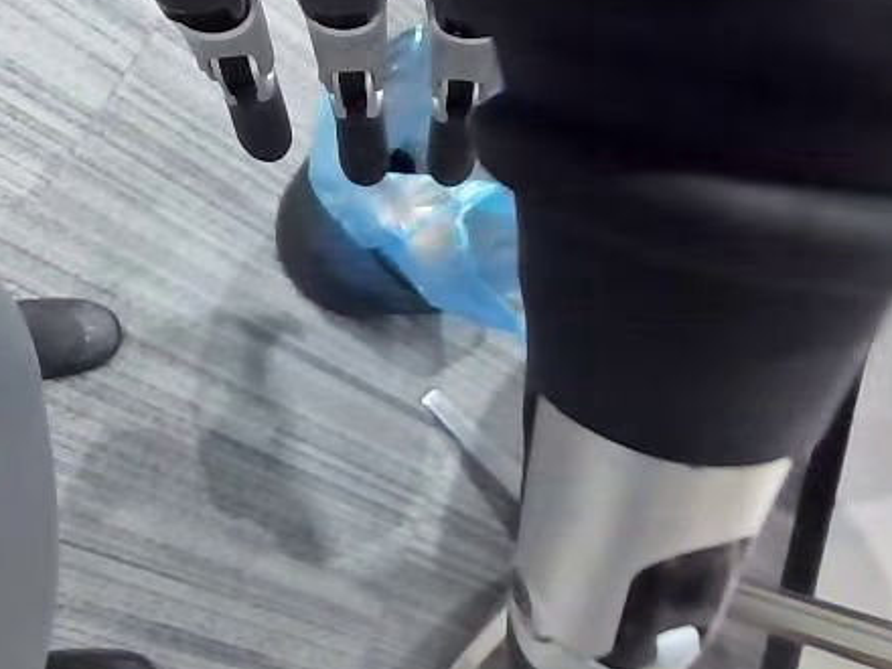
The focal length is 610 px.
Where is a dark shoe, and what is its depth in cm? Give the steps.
Position in the image: (73, 331)
Edges: (64, 299), (87, 369)
Size in pixels = sqrt((87 - 64)^2 + (369 - 299)^2) = 74 px
Physical size ≈ 6.0 cm
Distance = focal length * physical size / size in pixels = 610 * 6.0 / 74 = 49.5 cm
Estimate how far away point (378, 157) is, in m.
0.196
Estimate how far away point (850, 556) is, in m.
0.853
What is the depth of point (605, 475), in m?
0.091
